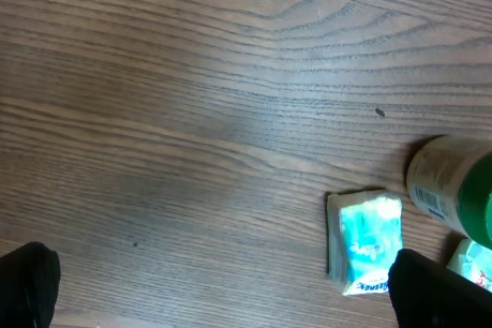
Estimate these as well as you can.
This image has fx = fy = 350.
(1) Current distance from fingertips to the jar, in cm?
Solution: approx 18.5 centimetres
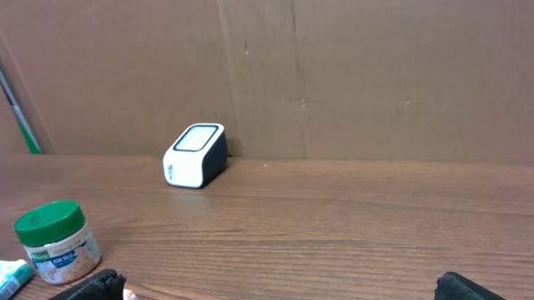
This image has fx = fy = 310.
(2) Current distance from fingertips to the jar, in cm?
Solution: approx 37.0 centimetres
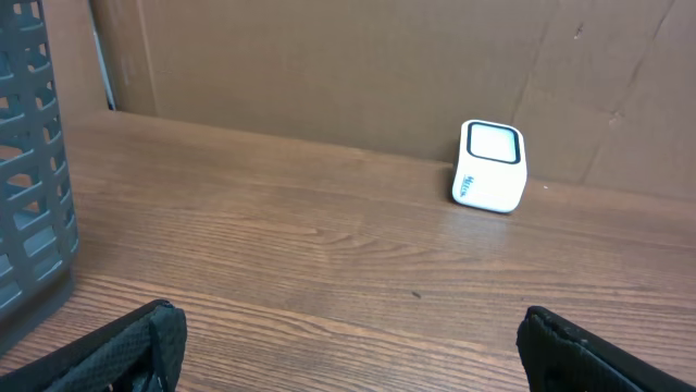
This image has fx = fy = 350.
(3) Current distance from fingertips to the basket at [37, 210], in cm?
Solution: approx 25.5 centimetres
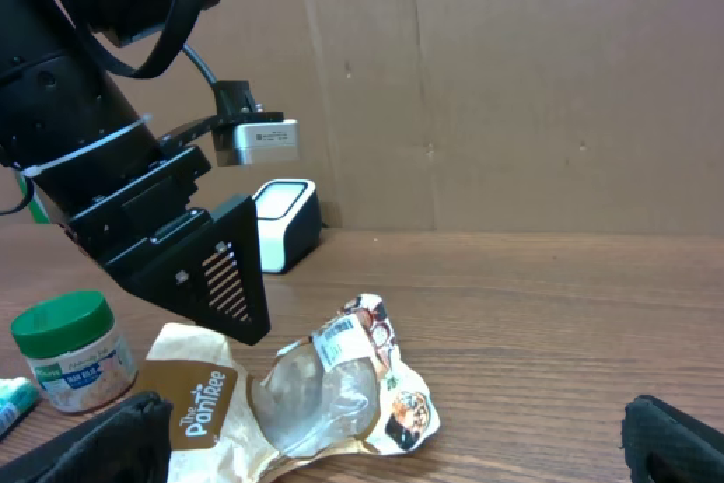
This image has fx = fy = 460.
(4) Current distance from fingertips to the jar, in cm?
Solution: approx 37.3 centimetres
